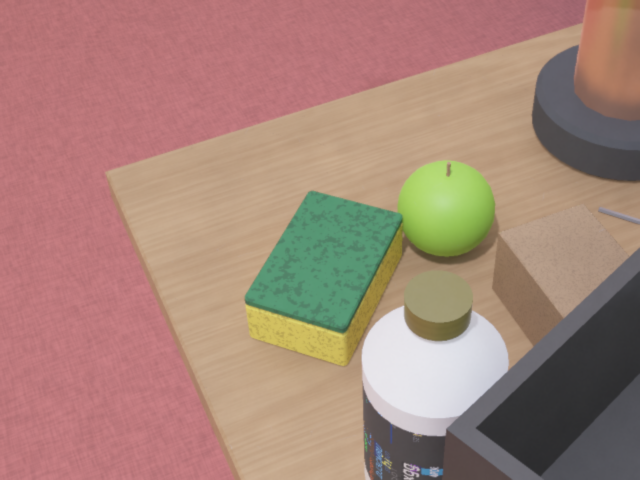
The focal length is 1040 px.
How far is the sponge at pixel (325, 277) from me, looking through this camera? Use mm.
Looks like 605 mm.
What depth does the camera see the spot at (454, 350) at? Use mm.
456 mm, roughly.
Distance from the spot at (454, 350) to the spot at (12, 81)? Use mm.
Just about 1779 mm.
Camera-to-bottle at pixel (424, 376) range? Use mm.
Approximately 458 mm.
Where along the depth axis is the spot at (12, 81), counting from the camera? Use mm.
2064 mm or so.
Checking: how far is the spot at (384, 402) from my camera right now? Use mm.
About 470 mm from the camera.
Work out how far the spot at (54, 296) is from the camera's viewpoint. Use mm.
Somewhere near 1663 mm.
Give me the depth of the spot at (463, 230). Use mm.
About 627 mm from the camera.
